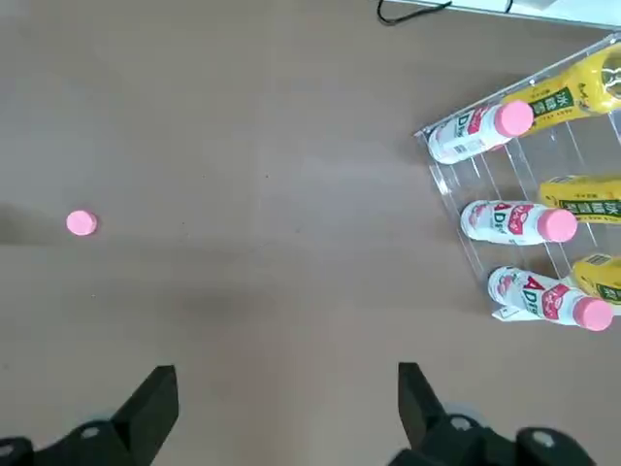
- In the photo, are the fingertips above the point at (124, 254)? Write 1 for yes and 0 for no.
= 0
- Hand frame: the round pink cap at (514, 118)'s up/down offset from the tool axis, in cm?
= 15.6 up
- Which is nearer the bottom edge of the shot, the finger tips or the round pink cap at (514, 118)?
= the finger tips
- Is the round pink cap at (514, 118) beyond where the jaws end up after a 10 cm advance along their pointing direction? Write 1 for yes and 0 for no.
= 1
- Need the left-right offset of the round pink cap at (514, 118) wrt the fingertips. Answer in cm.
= 24.2 right
